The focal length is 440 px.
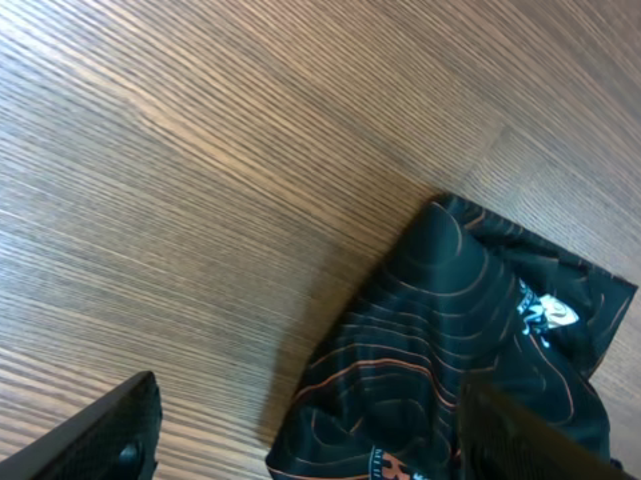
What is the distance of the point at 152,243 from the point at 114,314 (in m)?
0.041

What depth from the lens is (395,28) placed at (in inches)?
7.92

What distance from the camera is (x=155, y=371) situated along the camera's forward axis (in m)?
0.223

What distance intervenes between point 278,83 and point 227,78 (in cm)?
2.3

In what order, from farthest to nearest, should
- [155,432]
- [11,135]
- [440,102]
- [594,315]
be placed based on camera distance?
[594,315] > [440,102] > [11,135] > [155,432]

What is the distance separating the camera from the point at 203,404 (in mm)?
238

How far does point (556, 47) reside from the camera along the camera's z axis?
22.9cm

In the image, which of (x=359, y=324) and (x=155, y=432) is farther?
(x=359, y=324)

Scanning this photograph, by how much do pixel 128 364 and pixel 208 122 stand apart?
0.421ft

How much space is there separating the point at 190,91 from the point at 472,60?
138mm

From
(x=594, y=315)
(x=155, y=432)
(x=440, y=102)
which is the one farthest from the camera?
(x=594, y=315)

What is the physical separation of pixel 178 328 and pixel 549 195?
22.5 cm

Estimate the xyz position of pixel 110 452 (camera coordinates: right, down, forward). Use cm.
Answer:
(-3.7, 3.7, 7.4)

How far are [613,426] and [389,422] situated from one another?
252 millimetres

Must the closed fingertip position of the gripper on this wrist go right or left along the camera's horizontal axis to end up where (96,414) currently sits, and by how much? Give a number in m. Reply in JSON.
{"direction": "left", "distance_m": 0.035}

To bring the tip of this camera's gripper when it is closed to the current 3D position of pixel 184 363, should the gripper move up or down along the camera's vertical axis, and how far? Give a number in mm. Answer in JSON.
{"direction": "down", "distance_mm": 31}

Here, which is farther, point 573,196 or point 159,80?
point 573,196

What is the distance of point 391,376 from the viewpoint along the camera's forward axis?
23.0cm

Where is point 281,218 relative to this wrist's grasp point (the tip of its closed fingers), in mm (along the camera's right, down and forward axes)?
(-17, -45, 121)

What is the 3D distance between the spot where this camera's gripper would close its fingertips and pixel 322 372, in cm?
14.2

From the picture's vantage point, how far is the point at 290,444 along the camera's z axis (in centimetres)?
23.1

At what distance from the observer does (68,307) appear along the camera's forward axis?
199 mm

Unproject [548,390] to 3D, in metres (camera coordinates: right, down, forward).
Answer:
(0.132, 0.087, 0.251)

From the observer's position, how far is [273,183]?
8.21 inches

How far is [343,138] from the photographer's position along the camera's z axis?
0.695 feet

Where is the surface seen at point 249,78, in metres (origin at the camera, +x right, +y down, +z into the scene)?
(-0.032, -0.071, 0.190)
